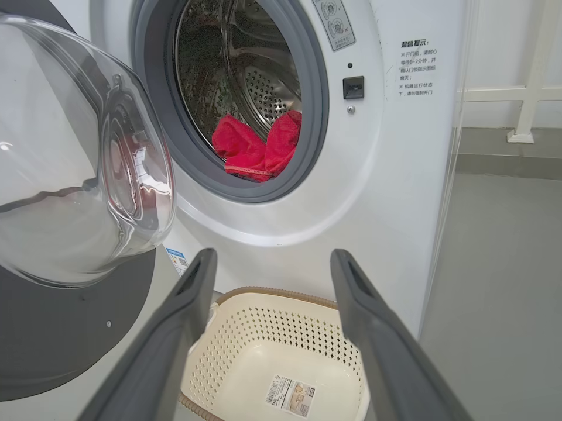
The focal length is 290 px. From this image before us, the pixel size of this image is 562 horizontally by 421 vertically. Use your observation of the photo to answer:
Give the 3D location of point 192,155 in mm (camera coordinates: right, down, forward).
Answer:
(-172, -106, 561)

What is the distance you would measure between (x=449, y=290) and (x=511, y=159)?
0.62 meters

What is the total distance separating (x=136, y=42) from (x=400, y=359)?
54.2 centimetres

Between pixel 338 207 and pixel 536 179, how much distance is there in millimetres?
956

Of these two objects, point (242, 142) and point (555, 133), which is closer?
point (242, 142)

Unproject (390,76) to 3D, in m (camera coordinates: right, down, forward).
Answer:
(0.105, -0.128, 0.293)

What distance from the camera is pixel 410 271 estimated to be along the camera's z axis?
403 millimetres

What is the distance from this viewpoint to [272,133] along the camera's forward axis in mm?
519

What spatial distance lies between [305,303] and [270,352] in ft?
0.53

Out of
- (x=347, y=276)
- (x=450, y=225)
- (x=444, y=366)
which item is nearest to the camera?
(x=347, y=276)

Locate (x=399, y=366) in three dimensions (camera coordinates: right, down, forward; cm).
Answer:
(2.7, 3.5, 6.3)

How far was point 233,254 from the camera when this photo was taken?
1.943 feet

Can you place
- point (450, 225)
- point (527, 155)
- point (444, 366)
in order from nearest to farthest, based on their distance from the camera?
point (444, 366), point (450, 225), point (527, 155)

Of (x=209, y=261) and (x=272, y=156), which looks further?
(x=272, y=156)

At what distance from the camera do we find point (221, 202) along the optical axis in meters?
0.55

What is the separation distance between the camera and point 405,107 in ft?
0.99

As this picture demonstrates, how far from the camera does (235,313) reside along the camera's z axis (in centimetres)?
57.0

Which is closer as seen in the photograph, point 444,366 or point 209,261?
point 209,261

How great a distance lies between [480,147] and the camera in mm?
1080

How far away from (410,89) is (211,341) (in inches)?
19.69

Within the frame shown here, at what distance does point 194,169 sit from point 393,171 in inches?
14.28

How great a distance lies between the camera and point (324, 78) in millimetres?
346

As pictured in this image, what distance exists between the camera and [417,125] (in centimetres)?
30.4
